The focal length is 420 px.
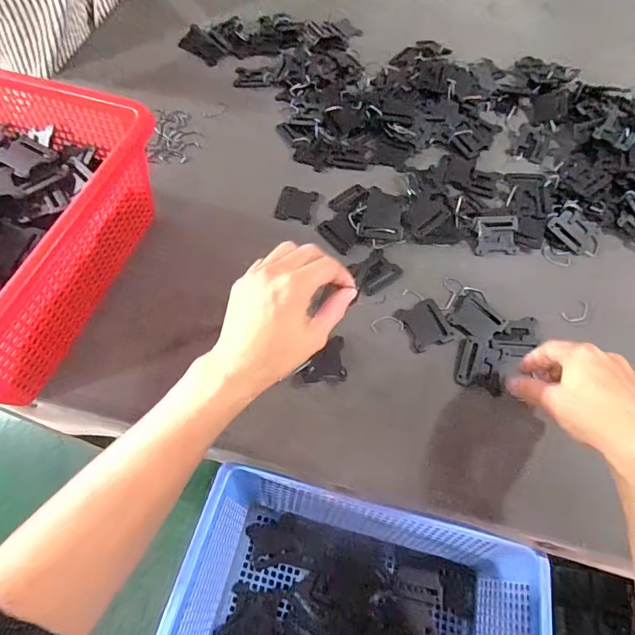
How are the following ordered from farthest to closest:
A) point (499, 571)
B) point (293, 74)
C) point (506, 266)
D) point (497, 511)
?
point (293, 74)
point (506, 266)
point (499, 571)
point (497, 511)

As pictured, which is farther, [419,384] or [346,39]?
[346,39]

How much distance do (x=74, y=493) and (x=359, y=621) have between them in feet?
1.035

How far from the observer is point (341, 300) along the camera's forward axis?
325mm

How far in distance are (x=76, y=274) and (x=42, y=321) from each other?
5.0cm

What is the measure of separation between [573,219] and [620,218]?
63 mm

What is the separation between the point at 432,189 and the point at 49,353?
0.450 metres

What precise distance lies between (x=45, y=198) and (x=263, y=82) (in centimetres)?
36.4

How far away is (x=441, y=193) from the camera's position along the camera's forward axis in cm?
51.3

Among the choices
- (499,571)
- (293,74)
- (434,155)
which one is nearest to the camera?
(499,571)

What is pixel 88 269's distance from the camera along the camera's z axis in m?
0.397

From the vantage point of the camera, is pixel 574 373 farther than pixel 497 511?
No

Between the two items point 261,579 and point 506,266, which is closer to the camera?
point 261,579

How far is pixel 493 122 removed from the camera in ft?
1.918

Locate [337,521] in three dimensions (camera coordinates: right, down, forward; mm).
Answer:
(22, 223, 459)

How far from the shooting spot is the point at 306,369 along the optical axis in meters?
0.401

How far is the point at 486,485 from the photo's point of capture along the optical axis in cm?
36.5

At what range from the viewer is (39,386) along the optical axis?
1.270 ft

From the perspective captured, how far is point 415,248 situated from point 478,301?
9.4 cm

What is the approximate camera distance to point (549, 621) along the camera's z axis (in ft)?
1.131

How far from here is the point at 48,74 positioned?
0.649 metres

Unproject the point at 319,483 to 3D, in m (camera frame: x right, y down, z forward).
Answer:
(0.002, 0.148, 0.375)

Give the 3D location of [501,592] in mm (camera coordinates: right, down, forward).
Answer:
(175, 260, 399)
